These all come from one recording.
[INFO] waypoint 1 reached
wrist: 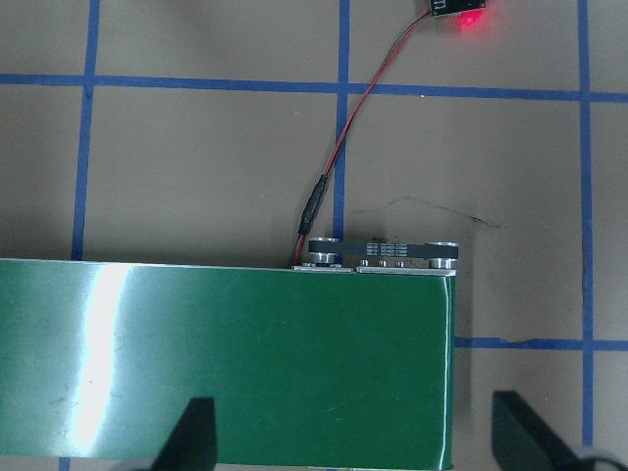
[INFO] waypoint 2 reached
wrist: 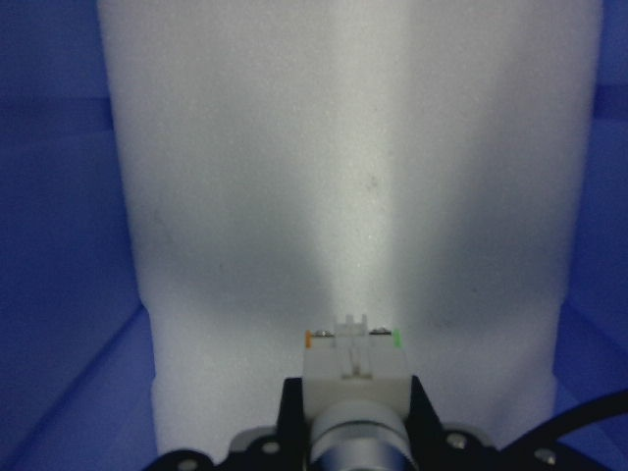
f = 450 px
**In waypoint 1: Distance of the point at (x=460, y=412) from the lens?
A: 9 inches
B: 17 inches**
B

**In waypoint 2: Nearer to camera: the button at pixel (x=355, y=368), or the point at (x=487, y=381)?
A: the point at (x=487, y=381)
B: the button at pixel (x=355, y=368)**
B

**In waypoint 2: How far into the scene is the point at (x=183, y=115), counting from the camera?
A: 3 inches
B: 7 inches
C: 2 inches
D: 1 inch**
B

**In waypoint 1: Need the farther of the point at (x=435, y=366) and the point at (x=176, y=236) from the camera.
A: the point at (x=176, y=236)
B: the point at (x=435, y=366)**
A

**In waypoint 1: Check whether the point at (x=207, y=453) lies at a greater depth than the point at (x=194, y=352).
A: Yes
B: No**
B

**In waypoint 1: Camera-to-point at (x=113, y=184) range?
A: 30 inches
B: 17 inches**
B

